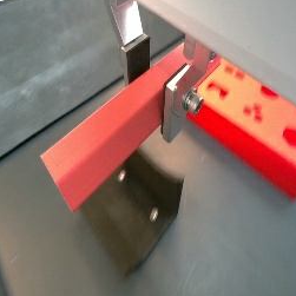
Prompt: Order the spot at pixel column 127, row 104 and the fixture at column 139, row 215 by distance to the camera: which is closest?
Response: the spot at pixel column 127, row 104

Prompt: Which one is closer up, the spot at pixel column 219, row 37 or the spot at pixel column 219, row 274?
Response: the spot at pixel column 219, row 37

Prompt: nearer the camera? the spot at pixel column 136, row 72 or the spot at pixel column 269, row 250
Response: the spot at pixel column 136, row 72

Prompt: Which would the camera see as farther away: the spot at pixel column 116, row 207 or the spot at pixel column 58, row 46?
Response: the spot at pixel column 58, row 46

